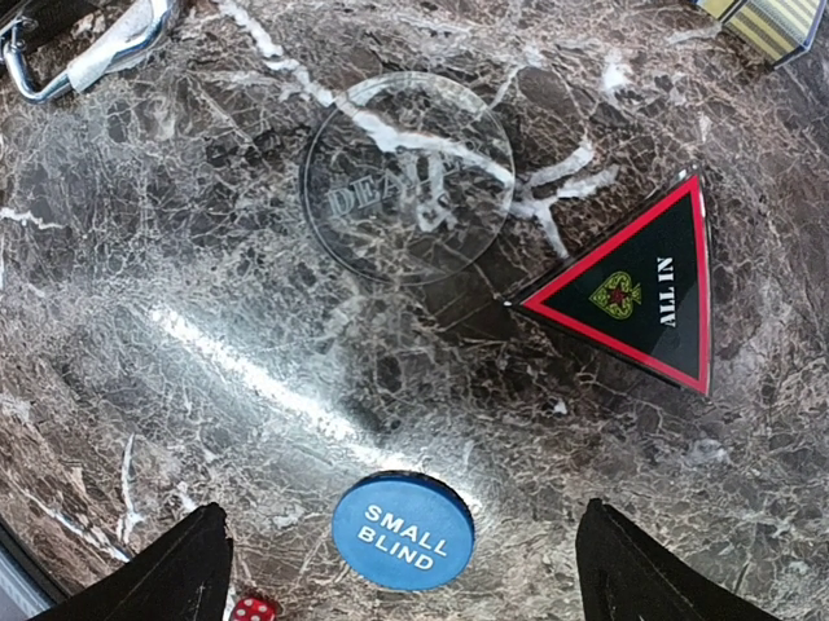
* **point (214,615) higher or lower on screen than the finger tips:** lower
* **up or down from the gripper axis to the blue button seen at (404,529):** down
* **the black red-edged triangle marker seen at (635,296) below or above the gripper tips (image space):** above
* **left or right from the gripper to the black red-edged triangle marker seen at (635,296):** right
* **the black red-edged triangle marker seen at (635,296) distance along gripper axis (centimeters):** 3.5
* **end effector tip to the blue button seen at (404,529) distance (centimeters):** 4.6
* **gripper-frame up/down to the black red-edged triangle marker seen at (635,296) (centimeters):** 4.5 up
